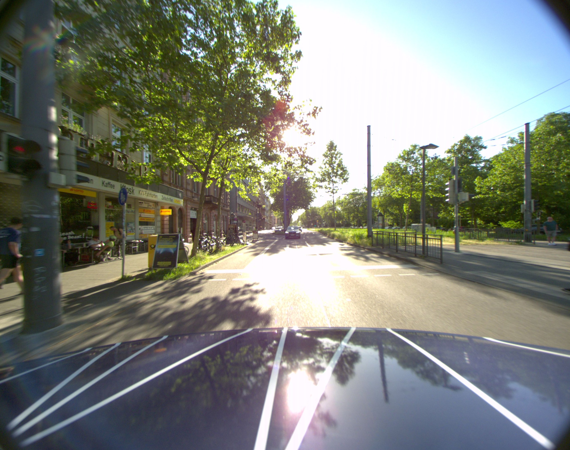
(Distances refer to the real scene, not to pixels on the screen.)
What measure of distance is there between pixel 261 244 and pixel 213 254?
6.87m

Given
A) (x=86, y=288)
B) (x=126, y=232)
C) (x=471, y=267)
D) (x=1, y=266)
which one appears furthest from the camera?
(x=126, y=232)

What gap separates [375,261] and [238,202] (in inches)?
1288

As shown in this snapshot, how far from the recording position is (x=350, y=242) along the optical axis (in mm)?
16319

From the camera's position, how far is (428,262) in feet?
24.5

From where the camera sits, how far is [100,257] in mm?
8707

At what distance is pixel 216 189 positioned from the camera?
27502 millimetres

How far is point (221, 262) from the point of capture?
31.7 ft

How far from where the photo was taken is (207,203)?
22.5 metres

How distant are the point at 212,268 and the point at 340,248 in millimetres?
9997

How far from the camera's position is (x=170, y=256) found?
22.9 feet

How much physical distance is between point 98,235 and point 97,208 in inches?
52.9

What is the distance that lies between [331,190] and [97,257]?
2355 cm

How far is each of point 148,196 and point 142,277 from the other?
5988 mm

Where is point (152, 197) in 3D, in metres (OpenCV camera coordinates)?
(-7.75, -1.71, 11.64)

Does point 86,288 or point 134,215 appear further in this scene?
point 134,215

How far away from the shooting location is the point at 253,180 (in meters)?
16.8

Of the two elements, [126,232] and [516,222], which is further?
[516,222]

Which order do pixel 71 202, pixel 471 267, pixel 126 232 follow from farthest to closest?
pixel 71 202
pixel 126 232
pixel 471 267

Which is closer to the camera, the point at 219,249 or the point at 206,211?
the point at 219,249

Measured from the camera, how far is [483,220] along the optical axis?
1515 inches

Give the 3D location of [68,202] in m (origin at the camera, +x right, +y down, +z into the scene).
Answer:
(-15.70, -1.76, 14.46)

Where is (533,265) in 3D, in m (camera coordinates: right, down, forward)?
(9.11, 1.41, 7.39)
